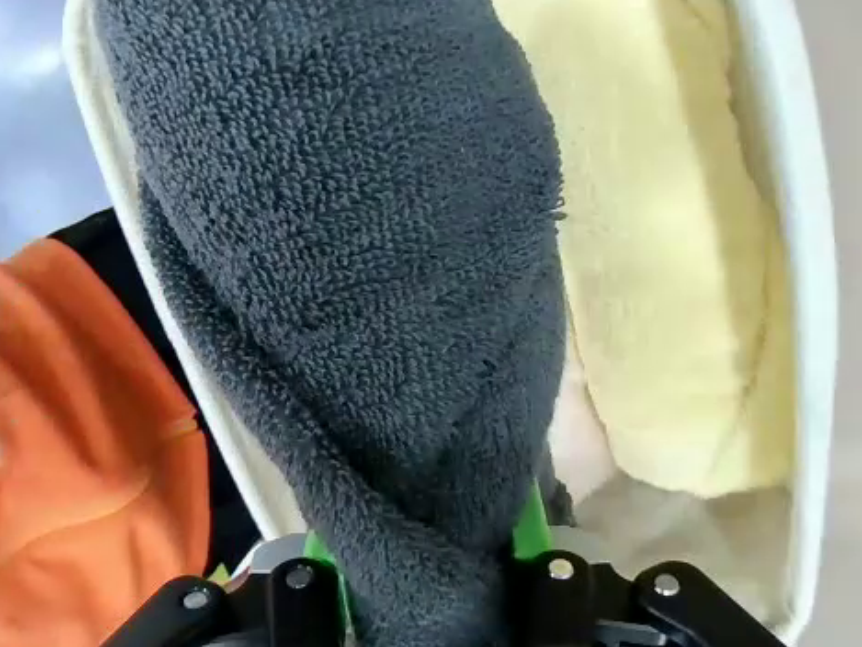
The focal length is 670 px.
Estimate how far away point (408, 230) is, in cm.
9.5
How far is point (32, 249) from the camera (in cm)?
49.8
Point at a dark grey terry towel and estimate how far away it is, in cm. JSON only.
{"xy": [339, 122], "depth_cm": 8.6}
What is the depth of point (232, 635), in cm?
9.3
